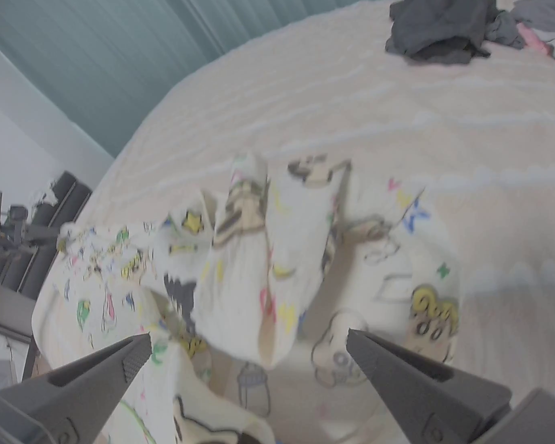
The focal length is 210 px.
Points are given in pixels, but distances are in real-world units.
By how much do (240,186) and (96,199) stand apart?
0.68m

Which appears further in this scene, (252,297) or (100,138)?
(100,138)

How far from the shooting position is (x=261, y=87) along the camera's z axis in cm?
38.8

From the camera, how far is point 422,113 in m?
0.18

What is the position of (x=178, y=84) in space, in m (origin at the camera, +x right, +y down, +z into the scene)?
(-0.550, -0.820, 1.016)

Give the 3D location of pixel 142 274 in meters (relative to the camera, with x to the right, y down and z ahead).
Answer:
(-0.126, 0.049, 0.168)

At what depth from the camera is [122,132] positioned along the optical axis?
1.62 metres

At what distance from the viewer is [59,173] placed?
4.239 ft

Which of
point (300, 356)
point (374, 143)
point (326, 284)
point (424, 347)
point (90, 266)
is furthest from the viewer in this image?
point (90, 266)

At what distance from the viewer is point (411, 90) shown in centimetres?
20.8

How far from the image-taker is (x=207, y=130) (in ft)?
1.22

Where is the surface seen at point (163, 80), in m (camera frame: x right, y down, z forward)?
(-0.831, -1.110, 1.284)

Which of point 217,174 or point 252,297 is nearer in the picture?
point 252,297

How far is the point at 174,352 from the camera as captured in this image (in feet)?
0.34

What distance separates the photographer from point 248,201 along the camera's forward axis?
10.7 cm

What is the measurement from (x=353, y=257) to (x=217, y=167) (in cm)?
20.9

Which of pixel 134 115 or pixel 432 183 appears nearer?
pixel 432 183

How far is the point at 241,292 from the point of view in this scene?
0.09 metres

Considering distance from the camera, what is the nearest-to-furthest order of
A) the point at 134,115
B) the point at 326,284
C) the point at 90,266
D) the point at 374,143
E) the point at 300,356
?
1. the point at 300,356
2. the point at 326,284
3. the point at 374,143
4. the point at 90,266
5. the point at 134,115

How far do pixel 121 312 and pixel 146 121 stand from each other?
968 millimetres

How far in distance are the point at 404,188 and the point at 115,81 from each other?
2.09m

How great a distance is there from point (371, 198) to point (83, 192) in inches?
92.52

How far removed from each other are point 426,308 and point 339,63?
15.62 inches
